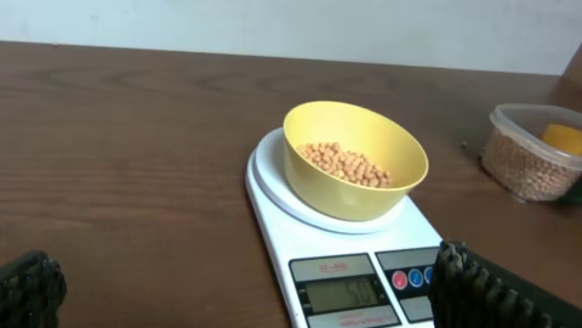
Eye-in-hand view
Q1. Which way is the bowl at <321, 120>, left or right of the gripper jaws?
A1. Right

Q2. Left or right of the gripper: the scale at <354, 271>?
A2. Right

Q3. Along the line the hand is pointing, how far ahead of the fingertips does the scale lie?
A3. 144 mm

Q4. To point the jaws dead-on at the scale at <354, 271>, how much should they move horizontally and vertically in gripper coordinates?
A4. 79 mm to the right, then 146 mm down

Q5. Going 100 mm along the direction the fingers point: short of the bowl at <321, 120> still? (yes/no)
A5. Yes

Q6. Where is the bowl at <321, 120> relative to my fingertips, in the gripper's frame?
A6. 69 mm to the right, then 80 mm down, then 268 mm forward

